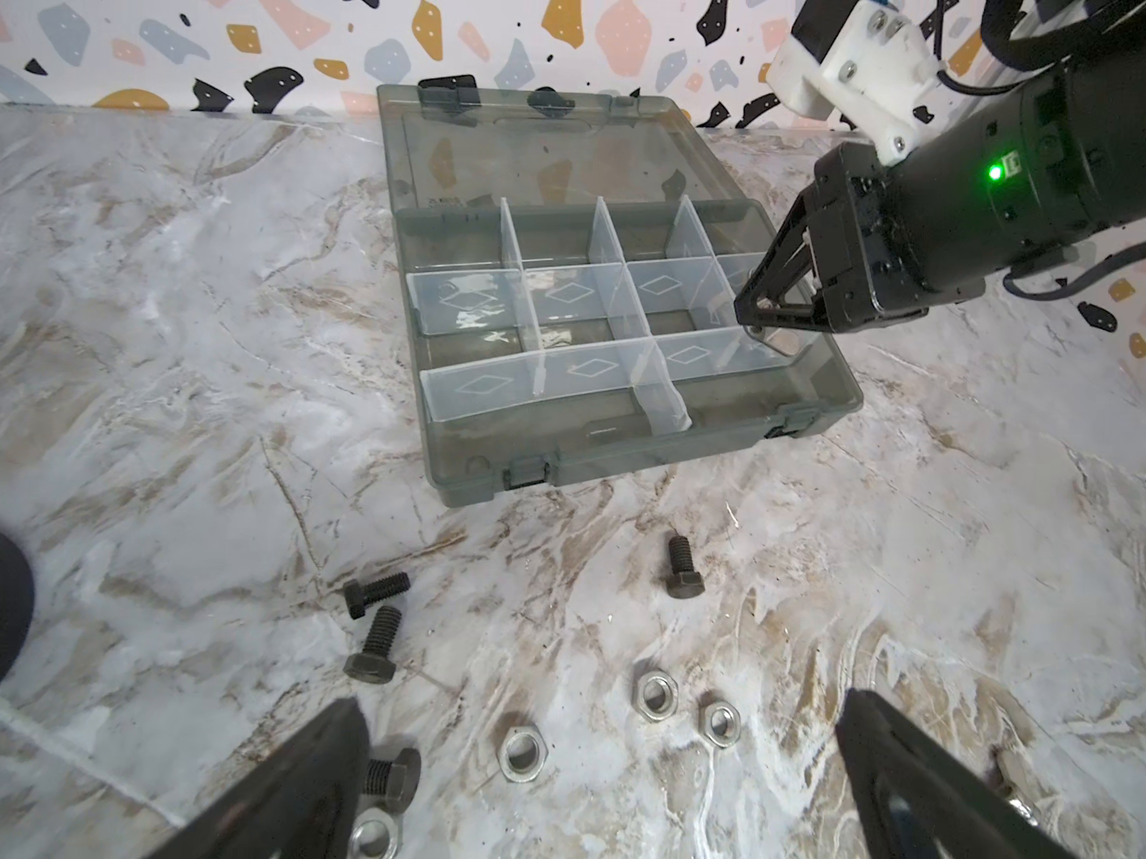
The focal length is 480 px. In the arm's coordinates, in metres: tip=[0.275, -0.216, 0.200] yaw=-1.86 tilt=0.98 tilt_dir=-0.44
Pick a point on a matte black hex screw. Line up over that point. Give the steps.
Matte black hex screw: pixel (359, 595)
Going straight down, the gripper lands at: (532, 722)
Gap right in the picture ≈ -0.095 m
Gap up in the picture ≈ 0.056 m
Picture right, in the arm's axes = (cos(yaw), sin(yaw)) = (cos(-1.86), sin(-1.86)) = (-0.285, -0.958)
Picture up, in the arm's axes = (-sin(yaw), cos(yaw)) = (0.958, -0.285)
Move = gap right × picture right + gap up × picture up = -0.095 × (-0.285, -0.958) + 0.056 × (0.958, -0.285) = (0.081, 0.075) m
Goal = tip + move = (0.275, -0.216) + (0.081, 0.075) = (0.356, -0.141) m
Length of the move = √(0.081² + 0.075²) = 0.110 m
Lined up already (within 0.02 m)? 0.110 ≥ 0.02, so no
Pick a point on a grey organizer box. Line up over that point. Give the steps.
Grey organizer box: pixel (584, 240)
Going straight down, the gripper lands at: (532, 722)
Gap right in the picture ≈ 0.019 m
Gap up in the picture ≈ 0.326 m
Picture right, in the arm's axes = (cos(yaw), sin(yaw)) = (cos(-1.86), sin(-1.86)) = (-0.285, -0.958)
Picture up, in the arm's axes = (-sin(yaw), cos(yaw)) = (0.958, -0.285)
Move = gap right × picture right + gap up × picture up = 0.019 × (-0.285, -0.958) + 0.326 × (0.958, -0.285) = (0.307, -0.111) m
Goal = tip + move = (0.275, -0.216) + (0.307, -0.111) = (0.582, -0.327) m
Length of the move = √(0.307² + (-0.111)²) = 0.326 m
Lined up already (within 0.02 m)? 0.326 ≥ 0.02, so no
